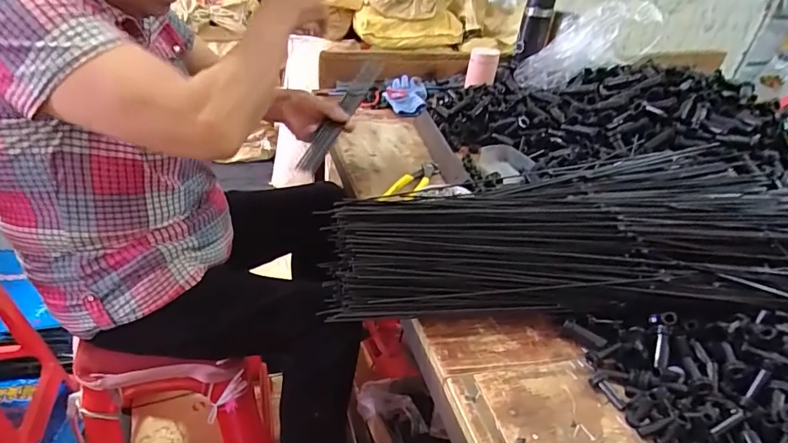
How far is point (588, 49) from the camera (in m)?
1.02
